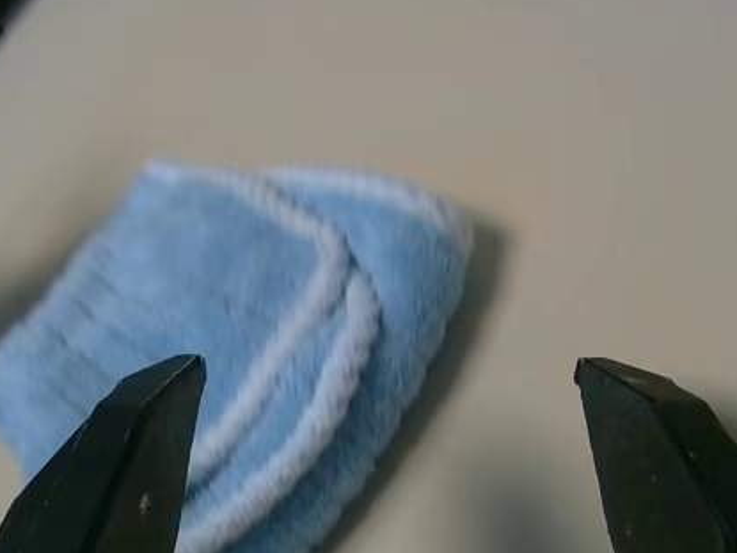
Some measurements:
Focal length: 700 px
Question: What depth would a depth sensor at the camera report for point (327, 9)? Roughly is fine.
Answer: Around 315mm.

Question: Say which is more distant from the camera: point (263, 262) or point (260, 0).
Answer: Point (260, 0).

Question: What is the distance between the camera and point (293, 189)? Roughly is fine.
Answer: Around 207mm.

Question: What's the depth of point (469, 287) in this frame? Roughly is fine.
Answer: Around 185mm.

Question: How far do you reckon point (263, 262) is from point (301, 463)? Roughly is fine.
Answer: Around 63mm.

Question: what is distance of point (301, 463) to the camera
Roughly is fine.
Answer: Around 161mm.

